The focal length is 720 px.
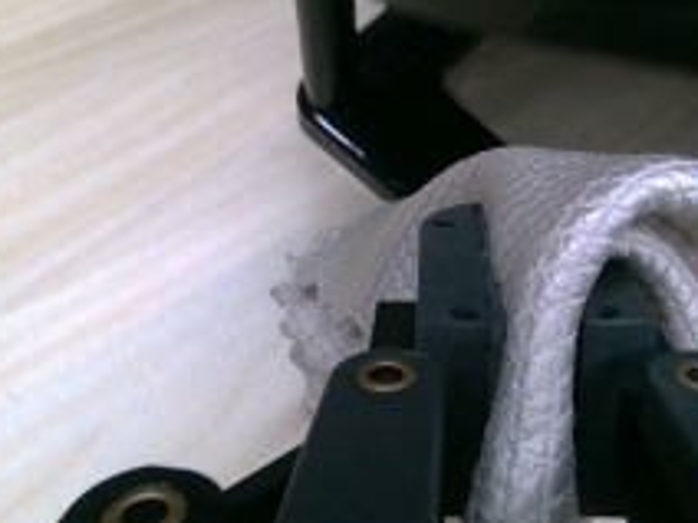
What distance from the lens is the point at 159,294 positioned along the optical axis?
22.8cm

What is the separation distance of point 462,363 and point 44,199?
195mm

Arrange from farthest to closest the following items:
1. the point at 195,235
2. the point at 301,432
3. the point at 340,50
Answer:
the point at 195,235 > the point at 301,432 > the point at 340,50

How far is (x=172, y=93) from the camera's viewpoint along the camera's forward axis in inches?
9.86

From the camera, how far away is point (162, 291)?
228 mm

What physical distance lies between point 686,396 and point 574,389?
0.016 meters

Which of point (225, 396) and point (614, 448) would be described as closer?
point (614, 448)

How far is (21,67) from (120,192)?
6.0cm

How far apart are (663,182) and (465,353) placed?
0.108 feet

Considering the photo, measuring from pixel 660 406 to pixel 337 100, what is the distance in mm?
166

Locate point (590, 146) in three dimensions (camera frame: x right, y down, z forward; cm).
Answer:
(8.4, -4.0, 23.9)

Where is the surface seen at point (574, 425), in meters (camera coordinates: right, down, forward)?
(0.026, 0.019, 0.079)

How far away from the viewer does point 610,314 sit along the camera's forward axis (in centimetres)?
8.0

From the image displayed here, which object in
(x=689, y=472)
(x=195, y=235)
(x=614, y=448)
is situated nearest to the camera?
(x=689, y=472)

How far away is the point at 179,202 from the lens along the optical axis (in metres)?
0.238

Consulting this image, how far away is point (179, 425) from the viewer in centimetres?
21.5

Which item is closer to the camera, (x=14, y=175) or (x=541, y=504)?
(x=541, y=504)

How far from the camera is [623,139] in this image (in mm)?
240

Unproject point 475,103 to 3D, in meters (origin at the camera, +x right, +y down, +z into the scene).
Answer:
(0.045, -0.055, 0.245)

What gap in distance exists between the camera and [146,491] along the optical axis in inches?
2.54

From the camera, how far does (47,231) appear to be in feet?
0.773

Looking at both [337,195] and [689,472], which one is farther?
[337,195]

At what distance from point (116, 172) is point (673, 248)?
0.193m
